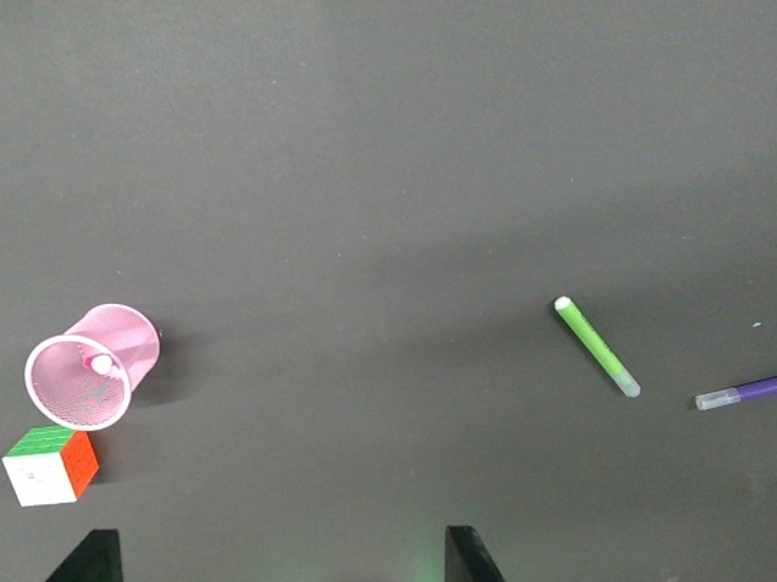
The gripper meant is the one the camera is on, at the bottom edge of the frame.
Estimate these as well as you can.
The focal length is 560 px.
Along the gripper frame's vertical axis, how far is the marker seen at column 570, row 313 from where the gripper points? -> up 6.7 cm
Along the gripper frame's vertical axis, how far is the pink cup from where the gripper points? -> up 0.9 cm
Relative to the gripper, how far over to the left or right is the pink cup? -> left 21.6 cm
